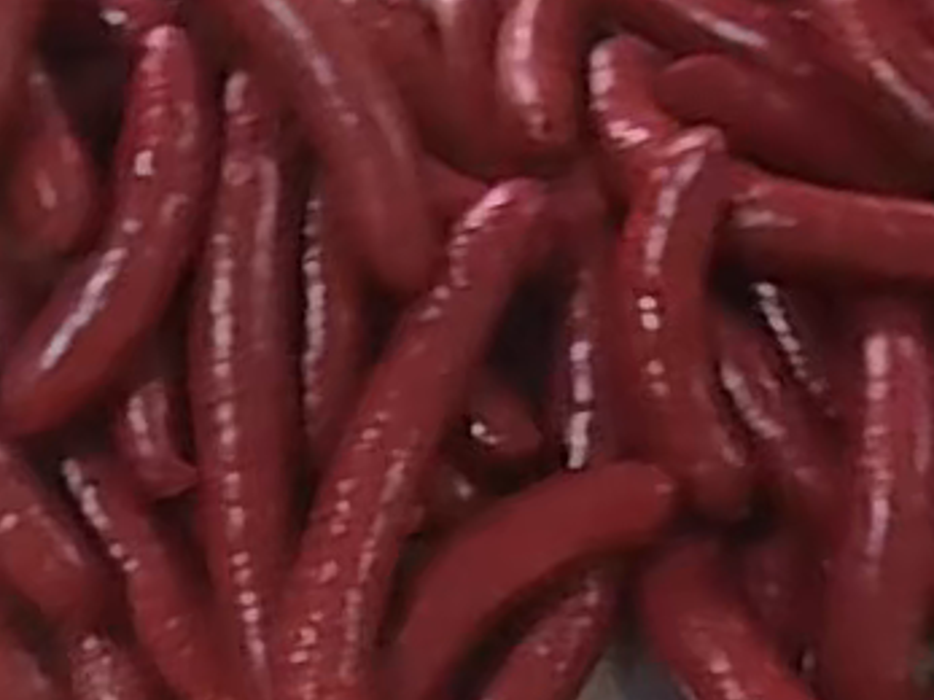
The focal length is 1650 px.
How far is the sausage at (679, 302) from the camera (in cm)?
67.7
